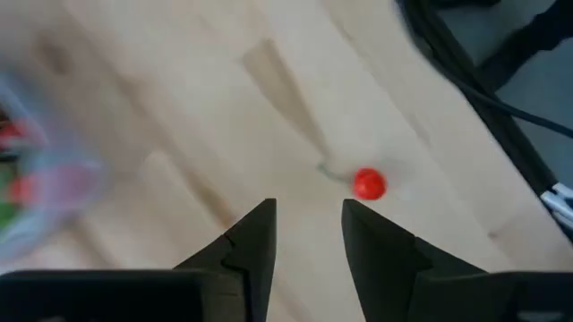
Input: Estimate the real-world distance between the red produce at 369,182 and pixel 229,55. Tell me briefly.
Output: The estimated distance from pixel 229,55 to the red produce at 369,182 is 15.0 centimeters.
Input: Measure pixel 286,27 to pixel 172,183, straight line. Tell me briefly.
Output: Going straight from pixel 286,27 to pixel 172,183 covers 15.7 centimeters.
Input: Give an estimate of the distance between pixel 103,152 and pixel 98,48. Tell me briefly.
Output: A straight line from pixel 103,152 to pixel 98,48 would be 8.3 centimeters long.
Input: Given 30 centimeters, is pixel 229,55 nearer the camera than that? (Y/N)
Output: Y
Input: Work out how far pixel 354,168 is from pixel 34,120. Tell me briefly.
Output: Going straight from pixel 354,168 to pixel 34,120 covers 24.7 centimeters.
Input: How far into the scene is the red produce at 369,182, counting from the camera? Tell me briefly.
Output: The red produce at 369,182 lies at roughly 22.5 centimeters from the camera.
